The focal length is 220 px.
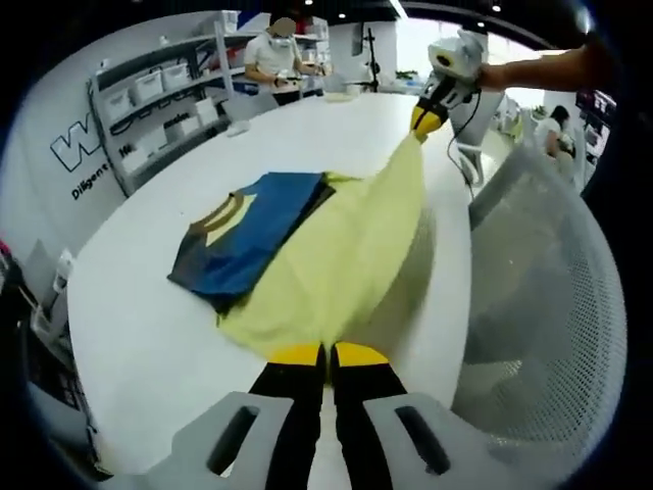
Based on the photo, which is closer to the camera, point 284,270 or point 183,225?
point 284,270

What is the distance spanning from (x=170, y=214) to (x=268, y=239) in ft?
1.141

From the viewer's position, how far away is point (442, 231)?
0.311m

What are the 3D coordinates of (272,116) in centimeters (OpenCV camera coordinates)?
(-33.9, -74.9, 108.6)

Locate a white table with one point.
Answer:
[133,327]

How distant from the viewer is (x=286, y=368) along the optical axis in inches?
3.21

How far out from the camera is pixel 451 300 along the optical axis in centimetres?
23.0

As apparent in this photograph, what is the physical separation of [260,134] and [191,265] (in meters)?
0.730

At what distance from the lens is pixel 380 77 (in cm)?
252.2

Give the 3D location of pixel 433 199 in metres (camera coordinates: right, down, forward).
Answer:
(0.192, -0.084, 0.369)

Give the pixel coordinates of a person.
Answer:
(273, 56)

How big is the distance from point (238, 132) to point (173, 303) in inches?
37.26

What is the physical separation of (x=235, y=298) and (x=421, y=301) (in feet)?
0.768

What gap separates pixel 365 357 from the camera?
0.091m

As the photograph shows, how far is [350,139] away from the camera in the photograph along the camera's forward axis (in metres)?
0.631

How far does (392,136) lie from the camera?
2.079 feet

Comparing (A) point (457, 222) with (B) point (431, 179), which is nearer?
(A) point (457, 222)

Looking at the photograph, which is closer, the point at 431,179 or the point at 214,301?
the point at 214,301

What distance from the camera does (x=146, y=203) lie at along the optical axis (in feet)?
1.755
